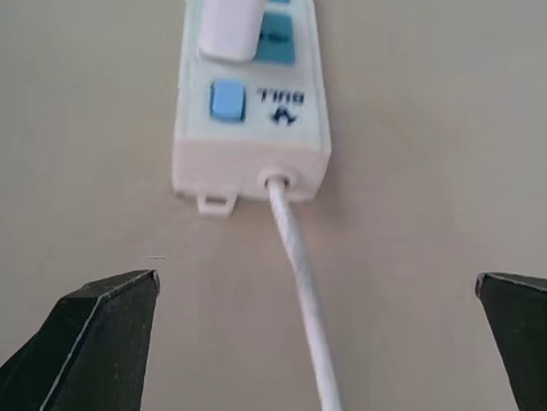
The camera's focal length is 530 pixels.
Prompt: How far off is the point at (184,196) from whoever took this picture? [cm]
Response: It's roughly 22.6cm from the lens.

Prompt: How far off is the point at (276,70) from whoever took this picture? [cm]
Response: It's roughly 21.5cm from the lens.

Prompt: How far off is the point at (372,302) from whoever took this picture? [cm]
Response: It's roughly 20.9cm from the lens.

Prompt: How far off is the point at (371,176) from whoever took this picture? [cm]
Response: It's roughly 25.6cm from the lens.

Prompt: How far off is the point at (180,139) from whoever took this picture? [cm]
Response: It's roughly 18.5cm from the lens.

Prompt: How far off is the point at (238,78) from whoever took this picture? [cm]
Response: It's roughly 20.7cm from the lens.

